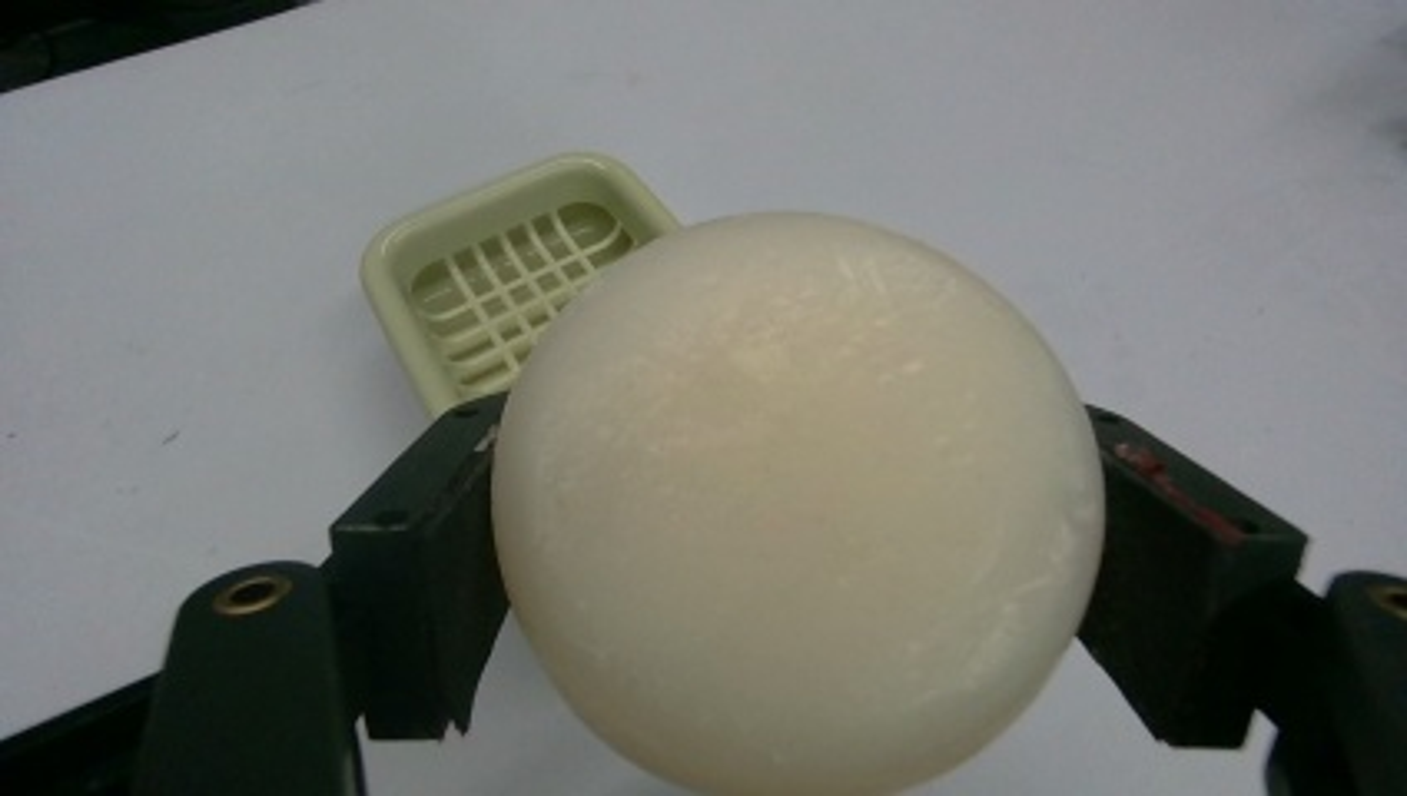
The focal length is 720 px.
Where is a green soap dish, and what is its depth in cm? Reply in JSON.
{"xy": [476, 266], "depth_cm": 21.8}
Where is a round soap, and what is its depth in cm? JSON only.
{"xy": [798, 489], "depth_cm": 6.8}
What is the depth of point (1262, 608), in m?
0.07
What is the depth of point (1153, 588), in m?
0.07
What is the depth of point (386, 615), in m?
0.07
